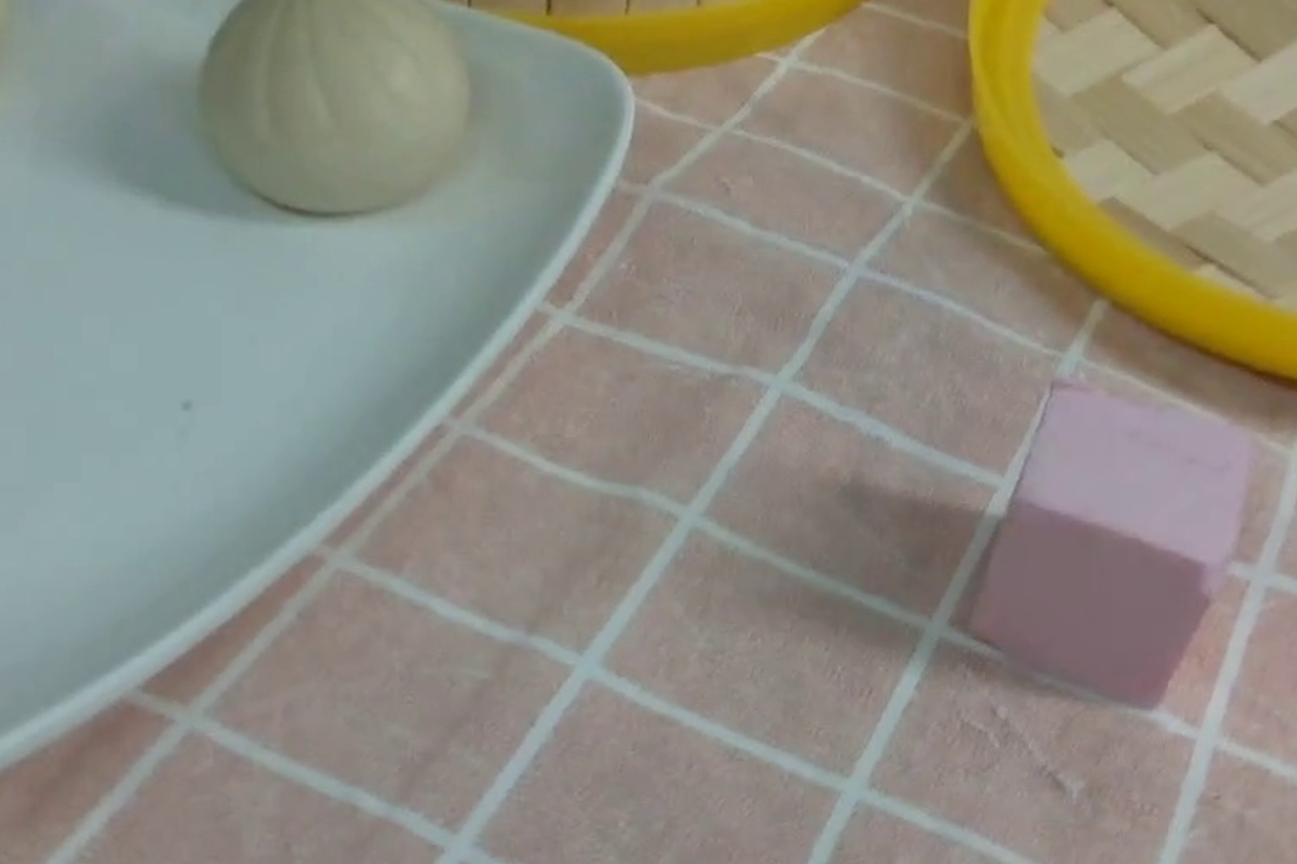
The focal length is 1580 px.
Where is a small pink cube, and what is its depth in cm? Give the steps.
Location: (1122, 521)
Edge pixels: (1063, 680), (1165, 409)
Size in pixels = √((1165 − 1063)² + (680 − 409)²) = 290 px
Physical size ≈ 4.8 cm
Distance from the camera = focal length × physical size ÷ size in pixels = 1580 × 4.8 ÷ 290 = 26.2 cm
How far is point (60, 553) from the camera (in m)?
0.259
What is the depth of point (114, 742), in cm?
24.0
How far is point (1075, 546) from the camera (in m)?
0.248
